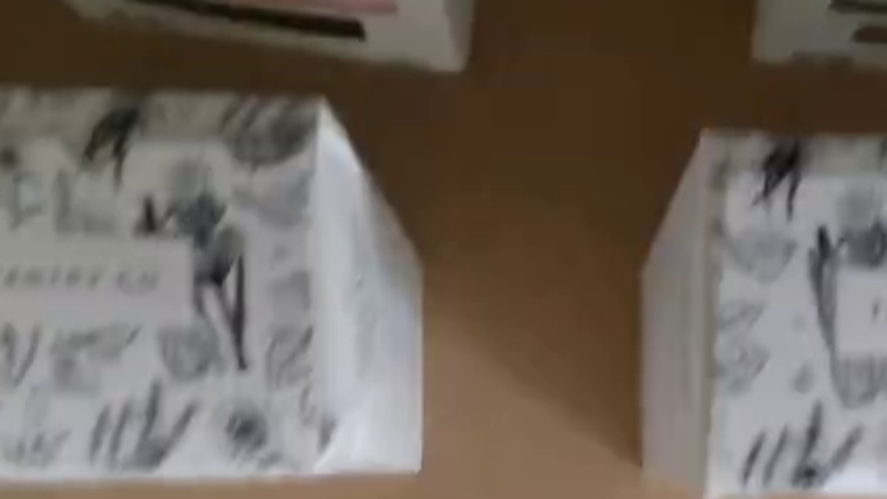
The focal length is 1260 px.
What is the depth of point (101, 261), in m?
0.210
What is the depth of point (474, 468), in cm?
39.7
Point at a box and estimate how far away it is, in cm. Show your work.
Pixel: (154, 284)
Opposite edges: (158, 95), (158, 476)
Apparent span = 476 - 95 = 381 px
Actual span ≈ 6.4 cm
Depth = focal length * actual span / apparent span = 1260 * 6.4 / 381 = 21.2 cm
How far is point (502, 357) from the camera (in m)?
0.398
